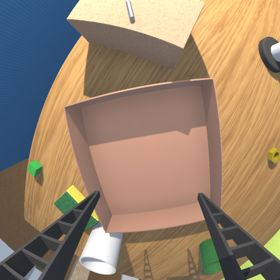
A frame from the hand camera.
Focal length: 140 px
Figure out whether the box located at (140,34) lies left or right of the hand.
Left.
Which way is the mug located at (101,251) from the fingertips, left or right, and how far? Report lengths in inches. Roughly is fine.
4 inches left.
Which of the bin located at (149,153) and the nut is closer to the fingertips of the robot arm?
The bin.
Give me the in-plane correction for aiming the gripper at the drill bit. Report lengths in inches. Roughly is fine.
1 inch left and 8 inches up.
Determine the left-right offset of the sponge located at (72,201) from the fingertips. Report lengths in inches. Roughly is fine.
7 inches left.
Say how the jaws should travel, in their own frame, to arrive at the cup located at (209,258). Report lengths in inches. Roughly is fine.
5 inches right, 11 inches down and 3 inches forward.
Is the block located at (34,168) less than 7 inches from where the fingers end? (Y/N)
N.
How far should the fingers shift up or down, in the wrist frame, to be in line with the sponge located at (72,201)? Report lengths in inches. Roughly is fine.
4 inches down.
